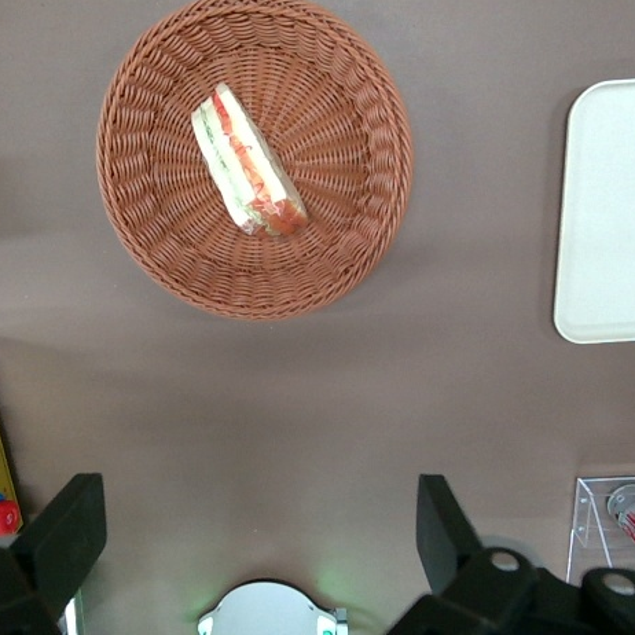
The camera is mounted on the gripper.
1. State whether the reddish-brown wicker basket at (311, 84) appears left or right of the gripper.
right
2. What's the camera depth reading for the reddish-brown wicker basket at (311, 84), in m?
0.508 meters
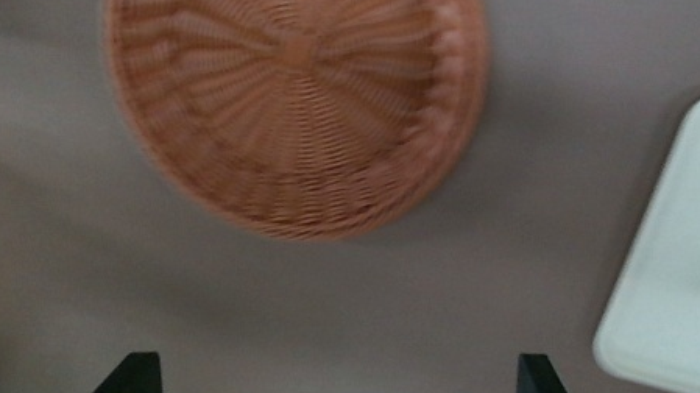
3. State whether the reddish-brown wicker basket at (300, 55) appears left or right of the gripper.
left
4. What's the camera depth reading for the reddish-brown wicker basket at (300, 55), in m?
0.491 meters
